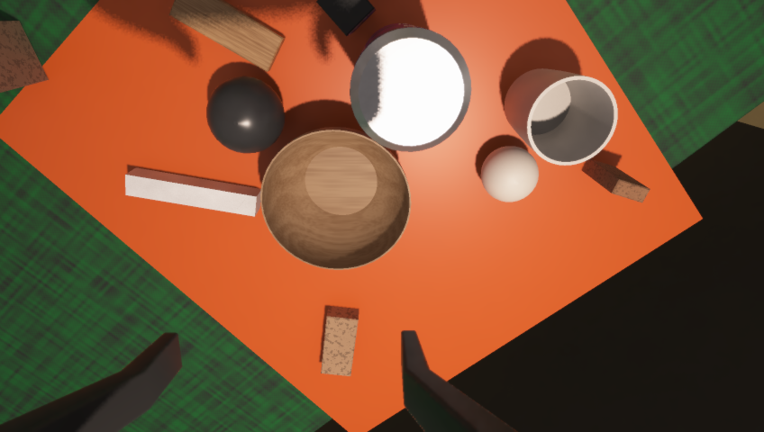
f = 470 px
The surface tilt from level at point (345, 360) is 0 deg.
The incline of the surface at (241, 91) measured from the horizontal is 48 deg.
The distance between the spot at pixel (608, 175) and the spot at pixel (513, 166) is 0.065 m.
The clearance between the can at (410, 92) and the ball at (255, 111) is 0.055 m.
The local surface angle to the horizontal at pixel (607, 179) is 90 deg.
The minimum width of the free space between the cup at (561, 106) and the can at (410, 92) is 0.050 m.
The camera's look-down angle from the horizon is 67 deg.
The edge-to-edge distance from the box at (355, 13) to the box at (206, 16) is 0.037 m.
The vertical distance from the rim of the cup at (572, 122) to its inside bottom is 0.062 m.
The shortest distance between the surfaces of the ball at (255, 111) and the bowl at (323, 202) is 0.008 m.
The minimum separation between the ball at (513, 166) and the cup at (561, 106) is 0.006 m.
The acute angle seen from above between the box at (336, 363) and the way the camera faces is 8 deg.
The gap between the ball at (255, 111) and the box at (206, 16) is 0.008 m.
